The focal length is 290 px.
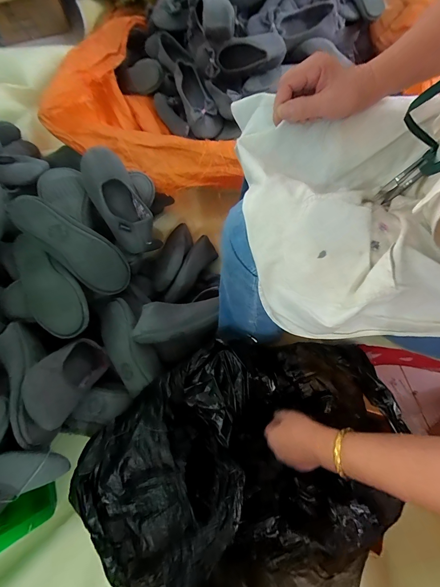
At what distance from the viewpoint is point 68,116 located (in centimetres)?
84.6

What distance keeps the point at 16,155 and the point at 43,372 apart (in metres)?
0.619

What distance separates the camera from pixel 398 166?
0.410 metres

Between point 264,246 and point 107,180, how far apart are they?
0.451 meters

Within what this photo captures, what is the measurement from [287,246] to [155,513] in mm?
454

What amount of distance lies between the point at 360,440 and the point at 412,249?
234mm

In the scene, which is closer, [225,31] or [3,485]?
[3,485]

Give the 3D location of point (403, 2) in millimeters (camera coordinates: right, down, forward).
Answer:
(544, -865, 871)

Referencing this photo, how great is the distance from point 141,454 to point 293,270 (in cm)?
36.1

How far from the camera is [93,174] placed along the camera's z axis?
0.636 metres

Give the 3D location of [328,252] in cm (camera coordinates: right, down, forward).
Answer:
(12.4, -4.6, 33.4)

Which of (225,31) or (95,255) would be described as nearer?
(95,255)

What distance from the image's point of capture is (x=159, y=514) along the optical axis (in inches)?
18.06

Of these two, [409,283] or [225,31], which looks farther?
[225,31]

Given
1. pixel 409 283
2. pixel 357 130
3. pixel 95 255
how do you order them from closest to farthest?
pixel 409 283
pixel 357 130
pixel 95 255

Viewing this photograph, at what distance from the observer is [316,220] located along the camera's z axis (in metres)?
0.337

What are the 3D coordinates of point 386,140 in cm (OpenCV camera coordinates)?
(22.4, -20.6, 39.5)

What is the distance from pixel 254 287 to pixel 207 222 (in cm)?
53.3

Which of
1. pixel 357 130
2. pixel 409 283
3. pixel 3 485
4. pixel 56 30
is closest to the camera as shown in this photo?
pixel 409 283

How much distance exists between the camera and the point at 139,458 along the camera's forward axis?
1.476 ft

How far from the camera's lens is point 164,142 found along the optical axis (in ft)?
2.385

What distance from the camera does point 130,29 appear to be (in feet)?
3.331

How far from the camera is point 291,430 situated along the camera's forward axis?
1.434 ft
